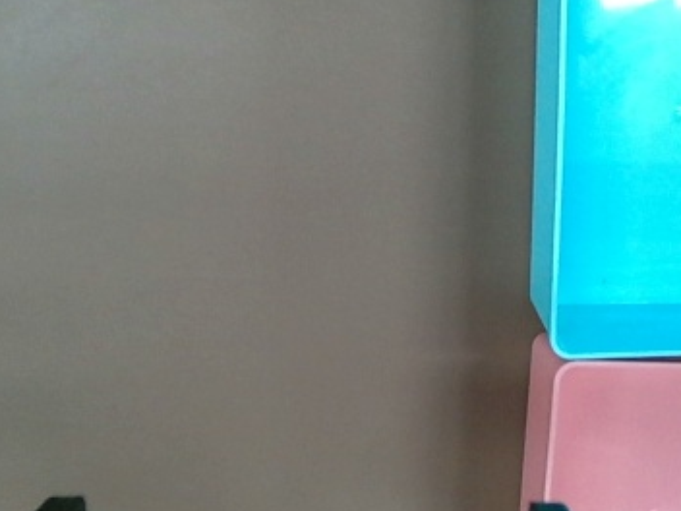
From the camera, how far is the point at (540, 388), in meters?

Depth: 0.545 meters.

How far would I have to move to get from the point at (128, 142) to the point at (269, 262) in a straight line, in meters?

That's roughly 0.140 meters.

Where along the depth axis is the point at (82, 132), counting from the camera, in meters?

It's roughly 0.569 meters from the lens.

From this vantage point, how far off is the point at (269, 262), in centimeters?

58.5 centimeters, roughly.

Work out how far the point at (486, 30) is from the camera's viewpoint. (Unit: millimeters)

Around 549 millimeters.

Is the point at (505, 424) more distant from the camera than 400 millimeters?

Yes.

